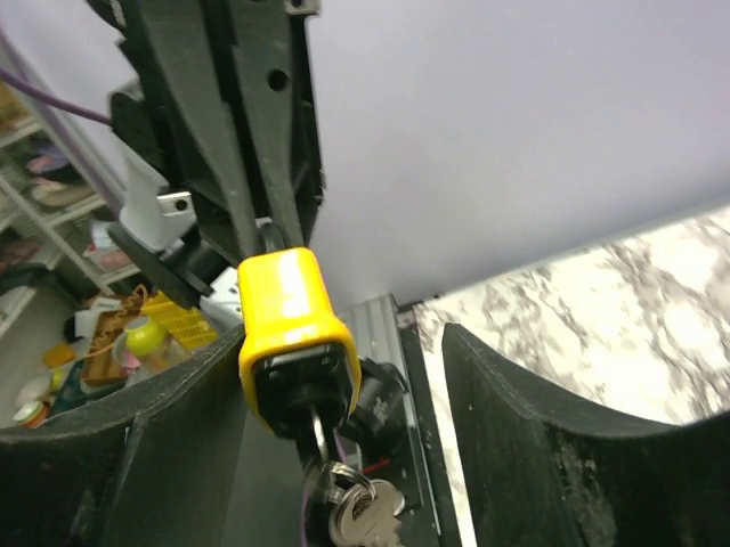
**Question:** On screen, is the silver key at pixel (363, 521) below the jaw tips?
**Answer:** yes

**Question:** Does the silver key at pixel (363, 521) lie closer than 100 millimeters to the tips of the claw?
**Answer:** yes

